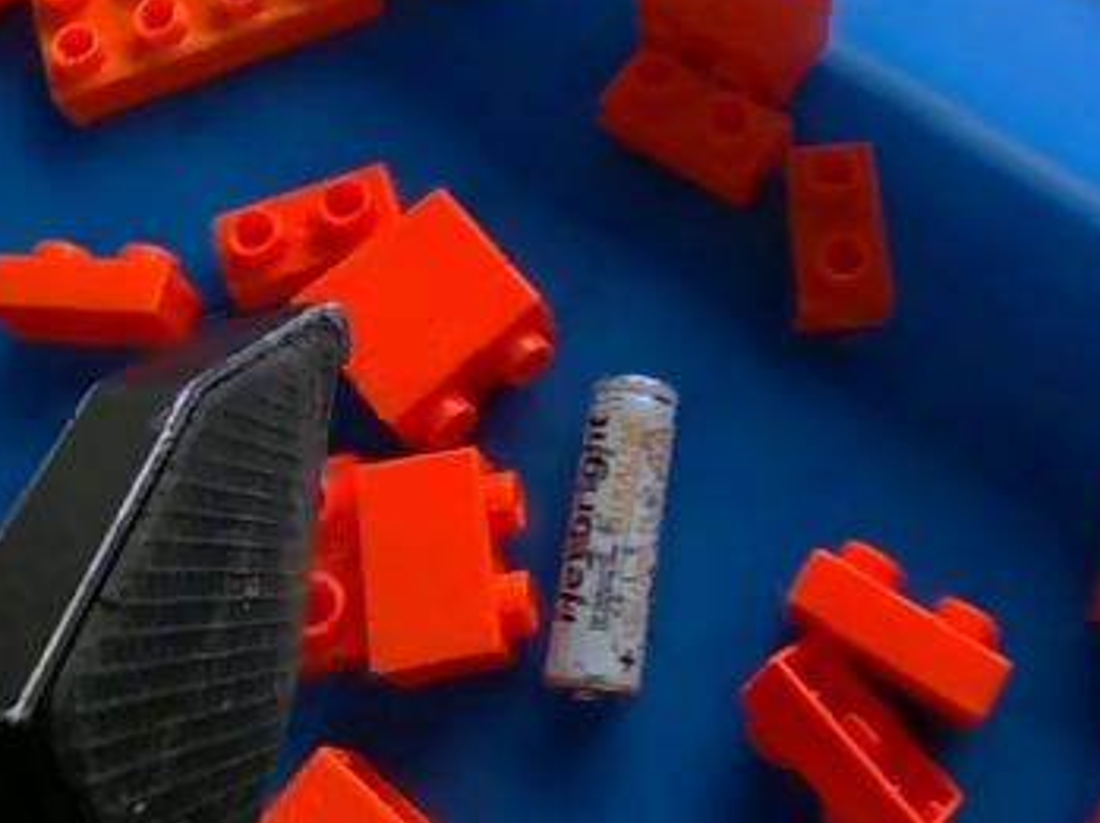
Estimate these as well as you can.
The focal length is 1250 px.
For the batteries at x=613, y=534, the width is 0.013 meters.
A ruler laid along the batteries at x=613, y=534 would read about 0.045 meters.
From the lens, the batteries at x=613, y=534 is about 0.174 meters away.
